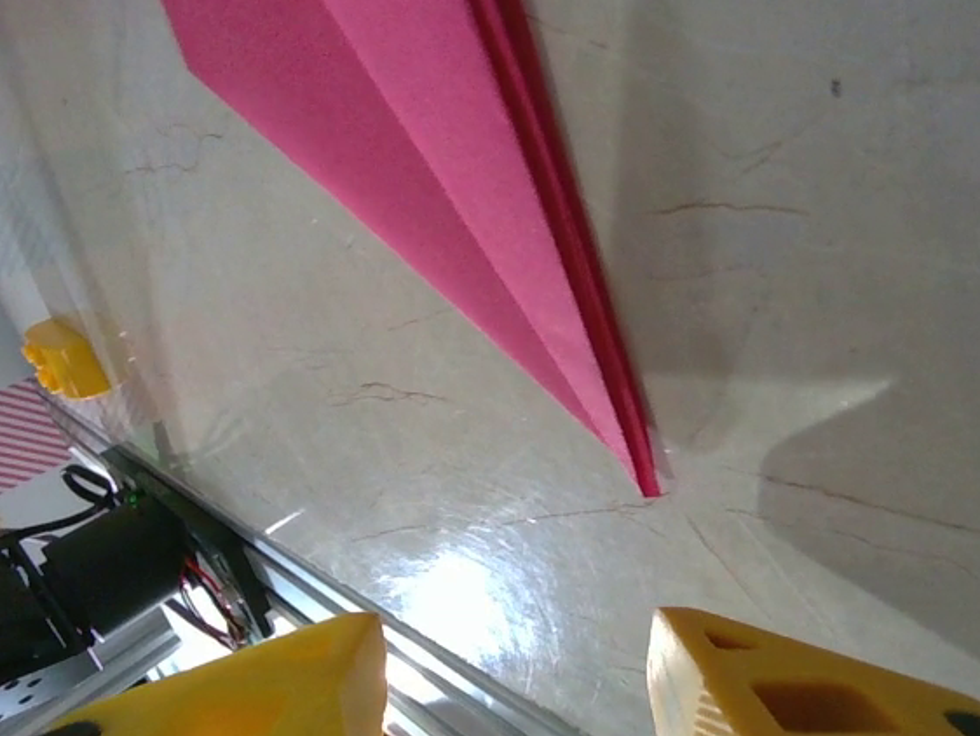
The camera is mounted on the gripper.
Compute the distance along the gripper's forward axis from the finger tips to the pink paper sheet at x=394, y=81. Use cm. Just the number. 5.0
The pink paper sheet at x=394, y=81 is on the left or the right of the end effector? left
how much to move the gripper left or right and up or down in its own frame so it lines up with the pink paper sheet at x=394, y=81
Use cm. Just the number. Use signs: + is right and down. [-1.9, -6.9]
